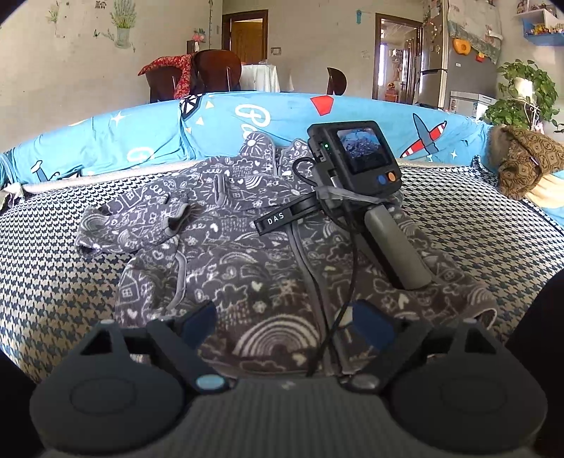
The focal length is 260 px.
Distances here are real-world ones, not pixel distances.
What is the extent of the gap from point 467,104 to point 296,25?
3.20 meters

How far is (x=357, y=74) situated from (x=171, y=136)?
3938 mm

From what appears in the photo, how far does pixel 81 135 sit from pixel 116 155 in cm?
14.6

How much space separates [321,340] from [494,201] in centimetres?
55.2

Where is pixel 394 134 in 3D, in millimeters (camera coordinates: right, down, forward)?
(285, -291, 615)

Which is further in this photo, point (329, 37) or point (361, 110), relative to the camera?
point (329, 37)

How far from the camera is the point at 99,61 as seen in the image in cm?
106.3

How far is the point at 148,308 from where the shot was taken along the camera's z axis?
19.7cm

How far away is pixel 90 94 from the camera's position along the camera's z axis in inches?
43.62

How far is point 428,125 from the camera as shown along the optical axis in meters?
0.62

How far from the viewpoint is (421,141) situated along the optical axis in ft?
2.06

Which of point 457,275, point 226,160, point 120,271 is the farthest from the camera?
point 226,160

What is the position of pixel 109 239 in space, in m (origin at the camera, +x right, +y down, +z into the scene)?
(-0.249, -0.006, 0.308)

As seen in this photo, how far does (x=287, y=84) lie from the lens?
7.597ft

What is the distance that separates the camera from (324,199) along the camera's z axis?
0.23m

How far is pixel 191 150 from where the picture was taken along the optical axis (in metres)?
0.57

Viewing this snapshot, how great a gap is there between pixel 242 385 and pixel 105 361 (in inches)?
1.65

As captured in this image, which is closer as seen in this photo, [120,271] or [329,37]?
[120,271]

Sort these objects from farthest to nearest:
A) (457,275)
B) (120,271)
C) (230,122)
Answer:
(230,122), (120,271), (457,275)

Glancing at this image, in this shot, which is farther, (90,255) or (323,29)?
(323,29)

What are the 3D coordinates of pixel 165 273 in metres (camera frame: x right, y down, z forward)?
(-0.134, 0.033, 0.265)

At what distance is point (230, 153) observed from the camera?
58.7 centimetres

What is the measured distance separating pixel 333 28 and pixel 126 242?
14.422 feet
